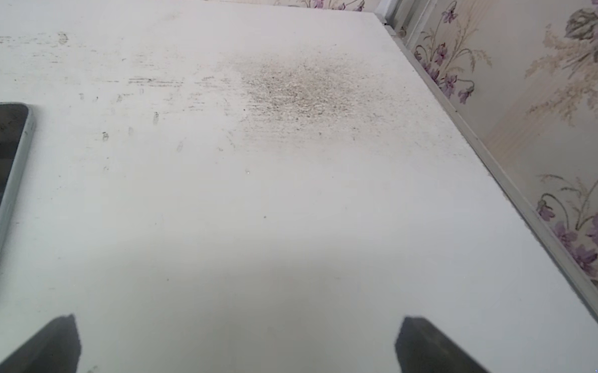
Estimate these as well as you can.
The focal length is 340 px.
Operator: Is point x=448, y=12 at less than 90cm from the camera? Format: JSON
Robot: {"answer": true}
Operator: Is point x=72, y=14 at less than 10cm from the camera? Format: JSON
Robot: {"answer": false}
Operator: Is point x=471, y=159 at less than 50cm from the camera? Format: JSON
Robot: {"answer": true}
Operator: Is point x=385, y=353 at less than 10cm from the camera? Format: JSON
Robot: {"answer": false}
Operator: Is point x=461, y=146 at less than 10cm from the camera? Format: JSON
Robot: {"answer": false}
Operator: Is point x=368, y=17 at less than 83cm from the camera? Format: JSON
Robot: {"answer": true}
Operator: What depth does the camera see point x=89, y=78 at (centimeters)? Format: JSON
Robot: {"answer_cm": 24.6}
